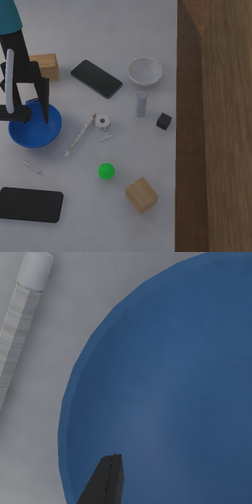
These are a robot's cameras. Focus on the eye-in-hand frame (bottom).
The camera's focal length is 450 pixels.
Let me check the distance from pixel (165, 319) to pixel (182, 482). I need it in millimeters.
68
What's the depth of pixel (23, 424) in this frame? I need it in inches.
7.9
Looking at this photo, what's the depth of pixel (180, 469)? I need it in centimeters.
18.1
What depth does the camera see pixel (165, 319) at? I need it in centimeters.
15.4
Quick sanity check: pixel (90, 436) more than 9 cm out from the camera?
Yes
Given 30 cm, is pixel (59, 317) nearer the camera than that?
Yes
